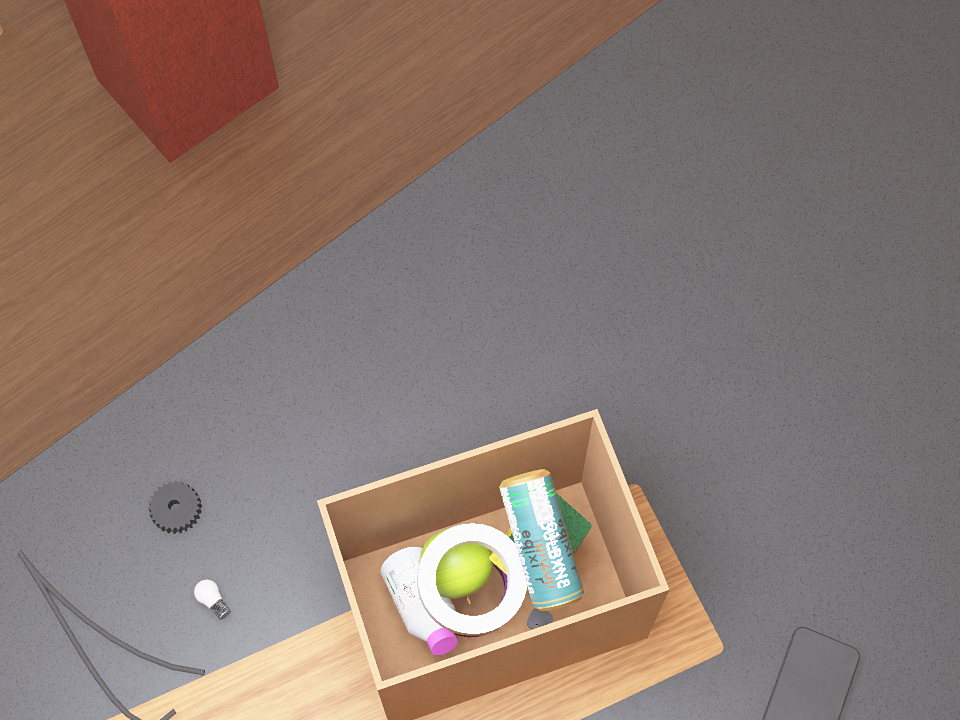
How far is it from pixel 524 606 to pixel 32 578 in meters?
0.56

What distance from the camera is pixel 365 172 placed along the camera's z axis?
2.79 m

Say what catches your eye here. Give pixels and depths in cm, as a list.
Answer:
- can (541, 540): 153.7 cm

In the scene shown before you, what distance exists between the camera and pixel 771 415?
1.83 metres

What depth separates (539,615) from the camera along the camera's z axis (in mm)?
1733

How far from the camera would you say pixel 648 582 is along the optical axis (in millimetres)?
1585

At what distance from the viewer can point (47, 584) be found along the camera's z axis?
1.75 meters

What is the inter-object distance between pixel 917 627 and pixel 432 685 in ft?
1.85

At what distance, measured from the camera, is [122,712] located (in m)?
1.70

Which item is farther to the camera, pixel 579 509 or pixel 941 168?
pixel 941 168

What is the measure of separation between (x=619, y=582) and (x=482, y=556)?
20.5cm

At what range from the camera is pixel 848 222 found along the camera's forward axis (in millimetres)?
1927

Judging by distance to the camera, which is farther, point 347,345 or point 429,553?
point 347,345

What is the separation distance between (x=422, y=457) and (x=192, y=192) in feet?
3.74

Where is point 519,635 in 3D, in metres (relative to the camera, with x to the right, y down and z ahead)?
(0.038, 0.267, 1.509)

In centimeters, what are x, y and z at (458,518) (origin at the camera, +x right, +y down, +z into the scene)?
(-2.4, 17.9, 176.1)

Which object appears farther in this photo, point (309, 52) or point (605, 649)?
point (309, 52)

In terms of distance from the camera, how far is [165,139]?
2.73 metres
